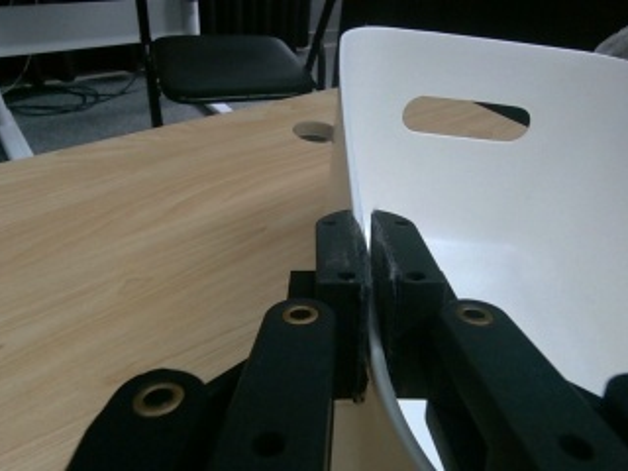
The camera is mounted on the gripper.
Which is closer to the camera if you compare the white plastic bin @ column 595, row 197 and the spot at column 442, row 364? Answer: spot at column 442, row 364
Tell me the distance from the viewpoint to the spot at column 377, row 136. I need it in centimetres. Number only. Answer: 26.6
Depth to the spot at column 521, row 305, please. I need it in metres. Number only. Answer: 0.270
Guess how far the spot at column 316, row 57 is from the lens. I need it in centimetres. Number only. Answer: 111.1
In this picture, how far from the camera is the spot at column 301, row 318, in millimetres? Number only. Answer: 74
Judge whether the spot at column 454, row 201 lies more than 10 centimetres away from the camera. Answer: yes
